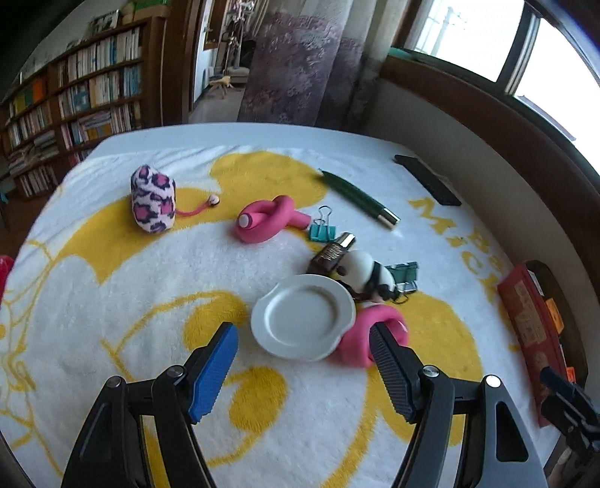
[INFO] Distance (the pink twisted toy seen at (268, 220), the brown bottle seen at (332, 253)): 2.4 inches
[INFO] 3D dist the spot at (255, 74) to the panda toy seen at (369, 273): 30.2 inches
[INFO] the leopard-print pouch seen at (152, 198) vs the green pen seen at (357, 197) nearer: The leopard-print pouch
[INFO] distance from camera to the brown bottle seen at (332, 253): 7.6 inches
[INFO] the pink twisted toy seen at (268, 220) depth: 7.6 inches
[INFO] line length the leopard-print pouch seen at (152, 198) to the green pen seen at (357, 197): 9.1 inches
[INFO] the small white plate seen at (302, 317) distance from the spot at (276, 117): 26.7 inches
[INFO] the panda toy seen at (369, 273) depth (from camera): 6.6 inches
